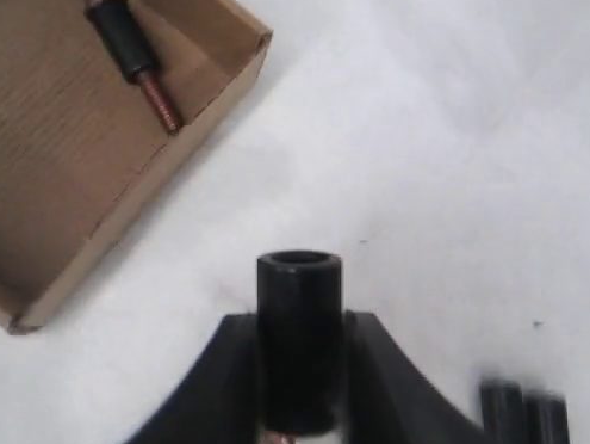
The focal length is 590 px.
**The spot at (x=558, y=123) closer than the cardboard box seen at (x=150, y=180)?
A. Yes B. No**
B.

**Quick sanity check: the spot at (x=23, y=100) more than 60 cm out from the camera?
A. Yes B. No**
B.

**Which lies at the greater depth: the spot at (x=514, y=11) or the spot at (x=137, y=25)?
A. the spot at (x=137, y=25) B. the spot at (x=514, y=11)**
B.

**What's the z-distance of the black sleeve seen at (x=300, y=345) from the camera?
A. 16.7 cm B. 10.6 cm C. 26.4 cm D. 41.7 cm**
B.

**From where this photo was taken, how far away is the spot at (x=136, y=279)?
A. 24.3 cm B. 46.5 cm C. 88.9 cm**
A.

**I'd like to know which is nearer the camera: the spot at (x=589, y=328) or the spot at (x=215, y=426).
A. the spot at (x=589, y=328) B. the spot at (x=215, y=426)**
B.

